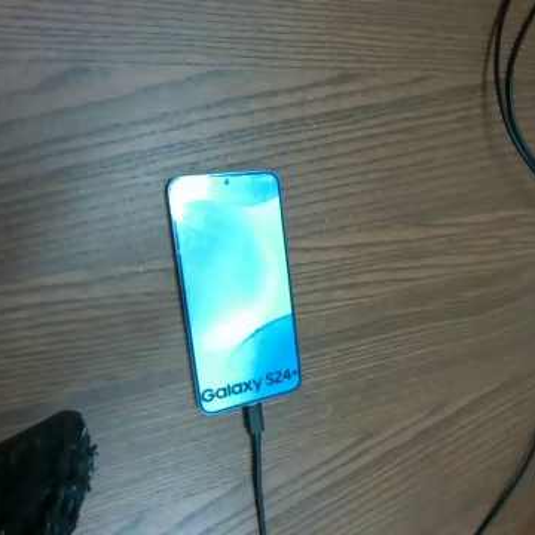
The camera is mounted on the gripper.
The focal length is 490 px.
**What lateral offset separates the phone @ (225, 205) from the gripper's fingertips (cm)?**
Probably 6.6 cm left.

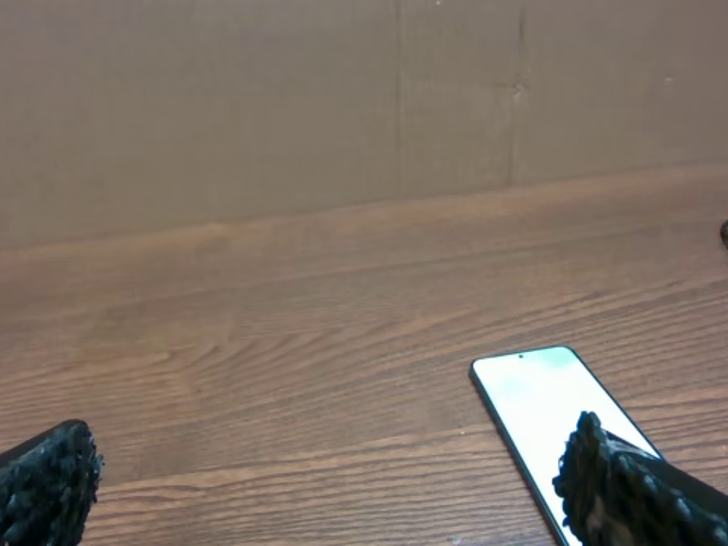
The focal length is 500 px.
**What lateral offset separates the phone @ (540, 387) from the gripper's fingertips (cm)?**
Probably 13.2 cm right.

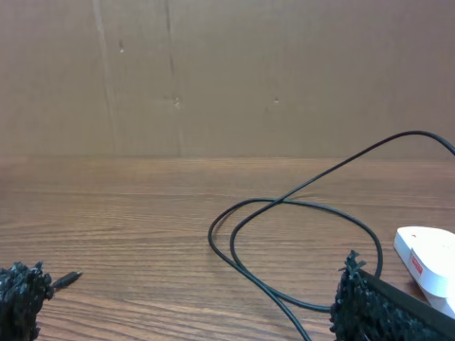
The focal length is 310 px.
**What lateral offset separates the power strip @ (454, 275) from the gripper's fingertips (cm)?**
Probably 21.9 cm right.

